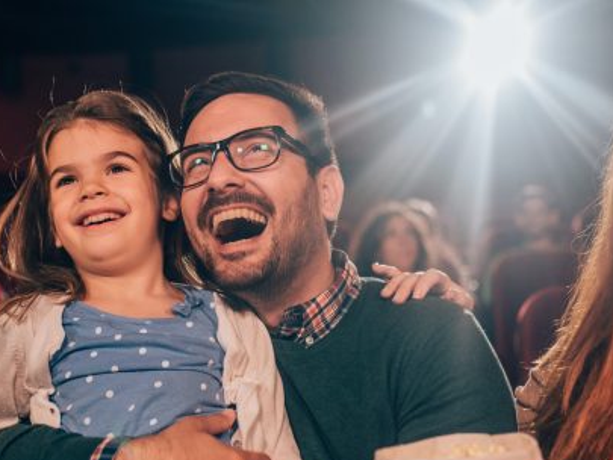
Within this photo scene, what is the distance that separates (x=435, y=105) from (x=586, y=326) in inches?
413

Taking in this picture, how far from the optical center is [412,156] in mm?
12156

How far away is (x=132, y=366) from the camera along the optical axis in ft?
4.77

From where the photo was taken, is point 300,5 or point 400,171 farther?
point 400,171

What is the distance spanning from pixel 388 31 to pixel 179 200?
10.0 metres

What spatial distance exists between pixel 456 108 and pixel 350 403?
1098cm

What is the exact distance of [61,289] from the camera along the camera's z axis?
5.35 feet

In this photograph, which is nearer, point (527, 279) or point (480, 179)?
point (527, 279)

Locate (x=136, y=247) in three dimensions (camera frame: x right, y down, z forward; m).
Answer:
(-0.33, 0.03, 1.59)

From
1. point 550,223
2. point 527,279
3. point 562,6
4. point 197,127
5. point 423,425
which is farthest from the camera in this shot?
point 562,6

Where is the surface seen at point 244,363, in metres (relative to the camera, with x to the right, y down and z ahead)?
(-0.12, 0.26, 1.53)

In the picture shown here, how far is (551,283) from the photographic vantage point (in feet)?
11.2

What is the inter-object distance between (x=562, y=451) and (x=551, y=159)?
11.1 meters

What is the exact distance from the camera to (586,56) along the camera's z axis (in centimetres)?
1048

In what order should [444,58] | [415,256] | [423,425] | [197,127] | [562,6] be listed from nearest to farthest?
[423,425] → [197,127] → [415,256] → [562,6] → [444,58]

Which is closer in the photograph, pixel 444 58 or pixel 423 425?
pixel 423 425

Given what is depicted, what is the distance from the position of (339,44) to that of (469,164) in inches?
108

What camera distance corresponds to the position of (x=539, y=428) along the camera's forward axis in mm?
1571

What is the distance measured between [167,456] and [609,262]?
0.96 metres

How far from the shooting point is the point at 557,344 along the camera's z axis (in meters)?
1.68

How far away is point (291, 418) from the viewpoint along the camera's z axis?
1544mm

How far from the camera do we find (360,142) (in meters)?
12.0

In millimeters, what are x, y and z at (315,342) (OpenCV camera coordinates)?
(18, 224, 1593)
